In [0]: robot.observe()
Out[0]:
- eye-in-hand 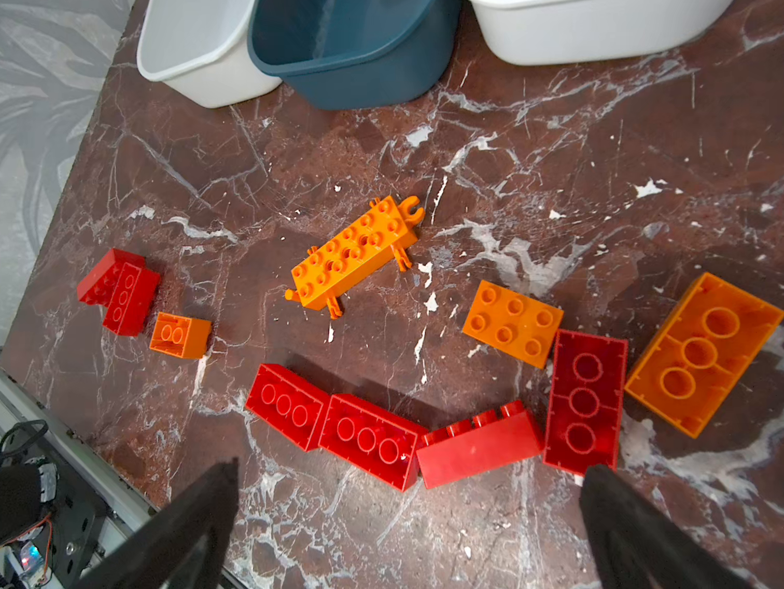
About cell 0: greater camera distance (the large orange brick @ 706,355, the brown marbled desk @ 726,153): brown marbled desk
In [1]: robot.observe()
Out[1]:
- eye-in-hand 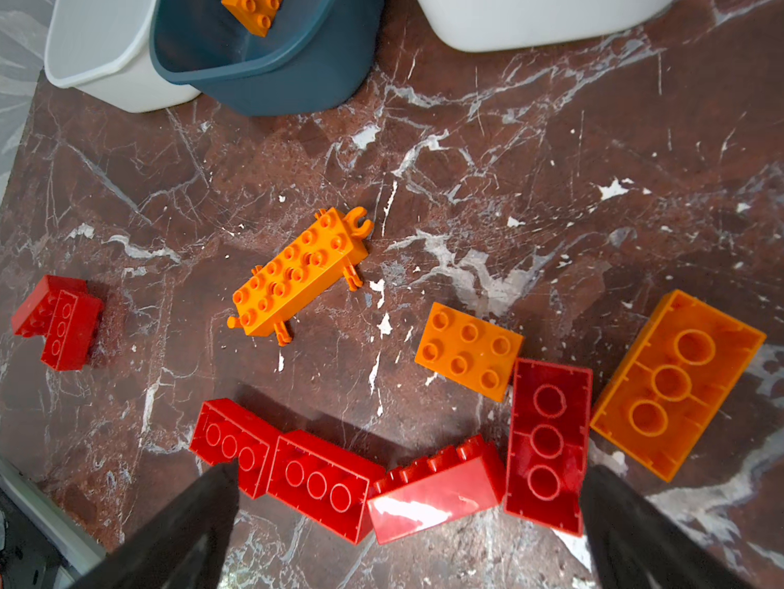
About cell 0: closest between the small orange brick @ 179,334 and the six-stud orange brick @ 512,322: six-stud orange brick
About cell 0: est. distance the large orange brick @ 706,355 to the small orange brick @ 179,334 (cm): 37.0
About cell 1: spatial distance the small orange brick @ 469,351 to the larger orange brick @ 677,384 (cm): 8.5
